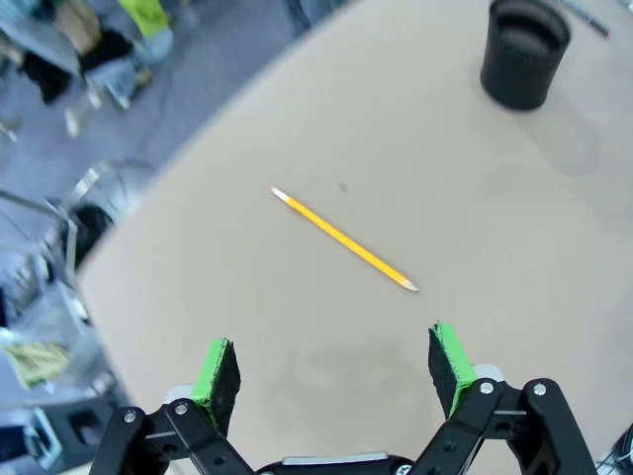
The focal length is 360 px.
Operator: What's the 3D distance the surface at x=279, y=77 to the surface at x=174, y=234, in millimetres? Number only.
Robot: 230
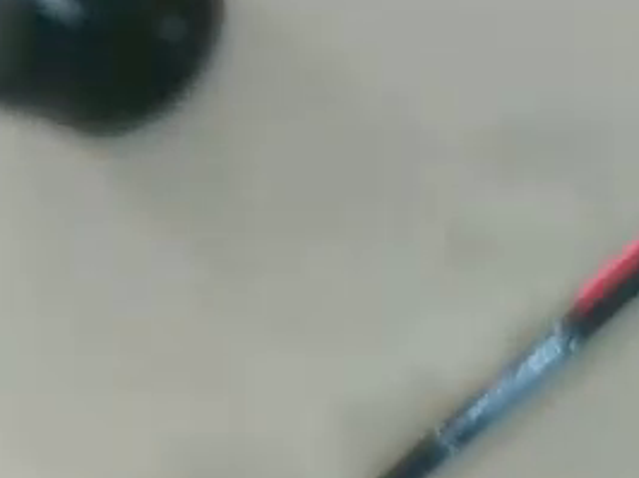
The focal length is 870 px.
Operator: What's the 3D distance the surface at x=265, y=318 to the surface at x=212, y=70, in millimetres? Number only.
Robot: 85
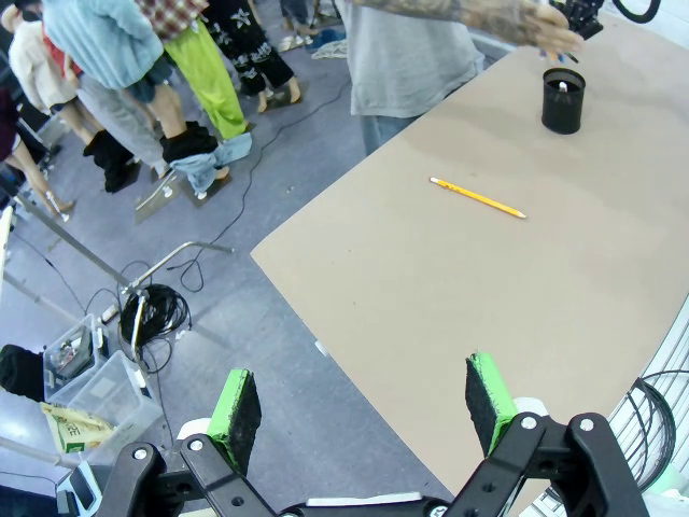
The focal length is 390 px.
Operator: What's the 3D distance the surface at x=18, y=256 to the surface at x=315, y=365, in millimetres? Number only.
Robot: 3599
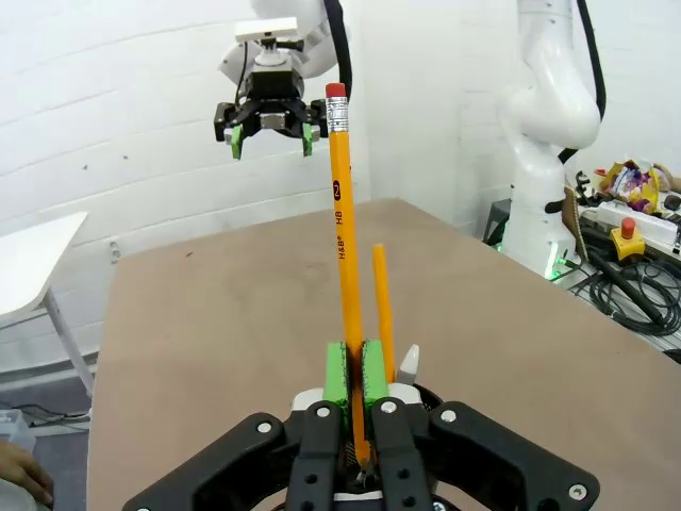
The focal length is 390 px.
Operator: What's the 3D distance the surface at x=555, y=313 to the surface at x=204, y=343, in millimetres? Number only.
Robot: 422
